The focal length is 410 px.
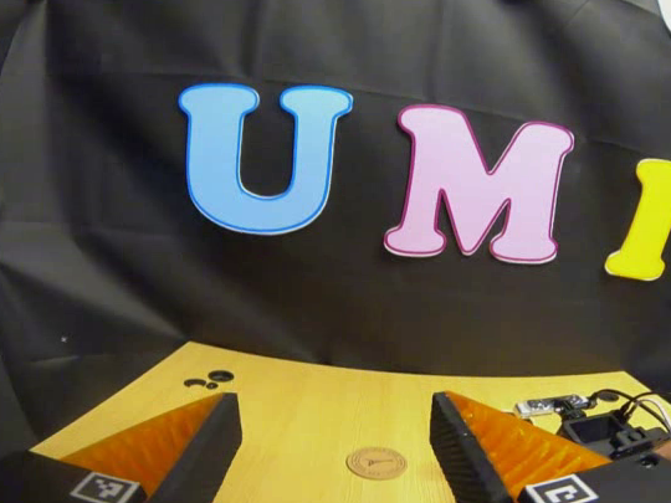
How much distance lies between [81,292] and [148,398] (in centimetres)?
31.2

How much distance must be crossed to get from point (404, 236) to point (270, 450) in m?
0.49

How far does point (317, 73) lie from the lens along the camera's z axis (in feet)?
2.20

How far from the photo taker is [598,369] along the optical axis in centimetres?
82.6

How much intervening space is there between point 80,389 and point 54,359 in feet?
0.33

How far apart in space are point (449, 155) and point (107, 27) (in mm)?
798

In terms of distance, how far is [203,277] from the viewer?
2.650ft

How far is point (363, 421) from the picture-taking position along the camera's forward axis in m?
0.65

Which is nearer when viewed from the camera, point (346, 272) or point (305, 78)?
point (305, 78)

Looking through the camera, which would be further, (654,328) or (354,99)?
(654,328)

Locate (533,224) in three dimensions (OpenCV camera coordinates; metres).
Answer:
(0.396, -0.056, 0.724)

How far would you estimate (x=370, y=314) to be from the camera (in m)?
0.81

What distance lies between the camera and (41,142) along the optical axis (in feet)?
2.21

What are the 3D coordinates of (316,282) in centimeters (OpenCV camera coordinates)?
(-3.9, 7.1, 79.2)

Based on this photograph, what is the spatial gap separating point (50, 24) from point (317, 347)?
110.7 cm

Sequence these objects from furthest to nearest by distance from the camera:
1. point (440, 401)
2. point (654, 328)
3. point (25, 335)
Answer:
point (654, 328) > point (25, 335) > point (440, 401)

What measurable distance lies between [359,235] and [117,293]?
547 mm

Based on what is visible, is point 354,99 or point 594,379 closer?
point 354,99

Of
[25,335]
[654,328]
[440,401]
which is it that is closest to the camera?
[440,401]

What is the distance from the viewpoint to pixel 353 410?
0.69 m

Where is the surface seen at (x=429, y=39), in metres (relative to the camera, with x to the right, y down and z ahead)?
(0.181, -0.460, 0.647)

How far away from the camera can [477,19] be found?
0.63 meters

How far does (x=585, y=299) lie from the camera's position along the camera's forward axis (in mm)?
767
